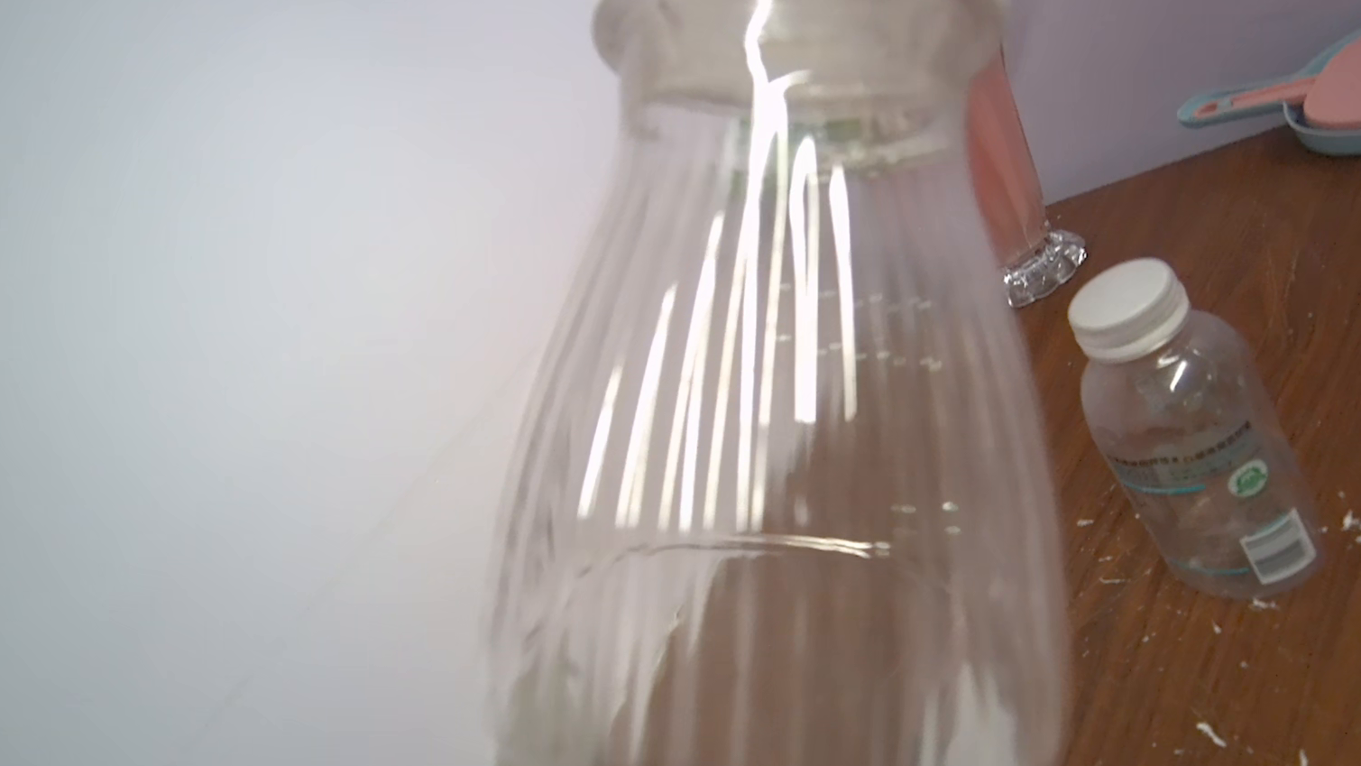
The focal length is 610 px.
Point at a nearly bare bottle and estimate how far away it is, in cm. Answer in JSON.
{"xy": [1199, 451], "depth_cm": 25.7}
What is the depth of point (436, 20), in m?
0.517
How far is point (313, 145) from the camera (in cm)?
47.9
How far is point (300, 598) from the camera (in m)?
0.494
